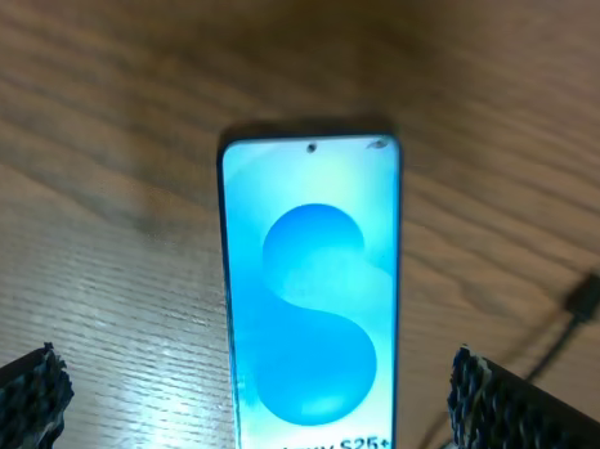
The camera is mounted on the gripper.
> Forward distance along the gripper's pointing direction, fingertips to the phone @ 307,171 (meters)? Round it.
0.09
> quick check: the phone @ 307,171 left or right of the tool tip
right
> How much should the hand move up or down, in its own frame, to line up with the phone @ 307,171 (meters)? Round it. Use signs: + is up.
0.02
